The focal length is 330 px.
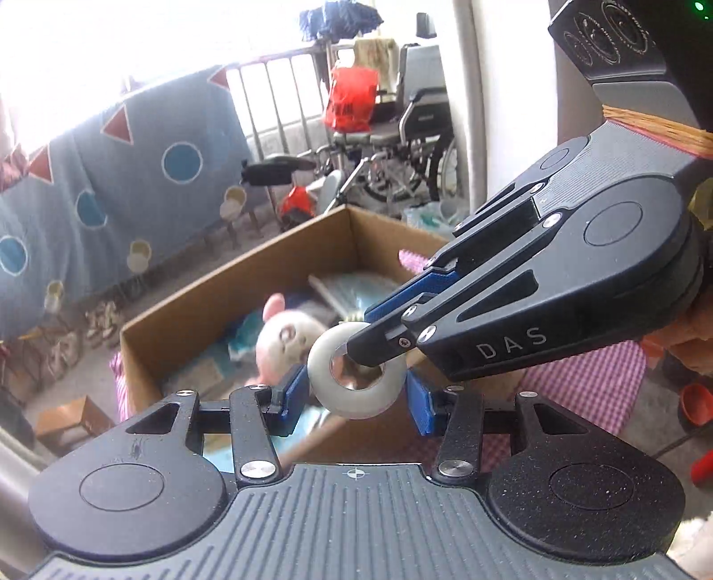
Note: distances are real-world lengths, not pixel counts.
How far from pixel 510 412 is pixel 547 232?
5.4 cm

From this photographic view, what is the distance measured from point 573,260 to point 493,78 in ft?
3.463

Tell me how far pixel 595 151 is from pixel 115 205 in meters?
1.753

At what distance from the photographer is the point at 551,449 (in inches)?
2.37

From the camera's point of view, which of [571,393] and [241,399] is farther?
[571,393]

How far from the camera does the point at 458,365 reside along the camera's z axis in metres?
0.087

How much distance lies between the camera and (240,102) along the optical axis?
143.5 centimetres

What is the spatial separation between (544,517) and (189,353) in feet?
1.434

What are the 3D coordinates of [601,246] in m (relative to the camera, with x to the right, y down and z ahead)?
(0.057, -0.011, 0.063)

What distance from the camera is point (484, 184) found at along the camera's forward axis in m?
1.078

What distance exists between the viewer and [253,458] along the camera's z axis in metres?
0.062

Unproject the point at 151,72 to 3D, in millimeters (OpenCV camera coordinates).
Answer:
(-1087, -1165, 1211)

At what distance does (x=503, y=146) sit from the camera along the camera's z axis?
93.0cm

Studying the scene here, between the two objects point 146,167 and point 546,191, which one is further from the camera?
point 146,167

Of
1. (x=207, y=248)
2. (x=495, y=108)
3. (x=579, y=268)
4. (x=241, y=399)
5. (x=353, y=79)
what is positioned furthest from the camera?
(x=207, y=248)

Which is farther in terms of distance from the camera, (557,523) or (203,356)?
(203,356)

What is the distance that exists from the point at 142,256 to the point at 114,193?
360 mm

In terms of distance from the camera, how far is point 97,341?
1261 mm

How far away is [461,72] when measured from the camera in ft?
2.822

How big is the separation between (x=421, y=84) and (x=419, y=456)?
1619 millimetres

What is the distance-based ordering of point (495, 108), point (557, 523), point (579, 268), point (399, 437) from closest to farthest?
1. point (557, 523)
2. point (579, 268)
3. point (399, 437)
4. point (495, 108)

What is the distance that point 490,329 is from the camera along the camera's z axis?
0.075 meters

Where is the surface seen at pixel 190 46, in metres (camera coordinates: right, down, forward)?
(-0.905, -1.332, 1.257)
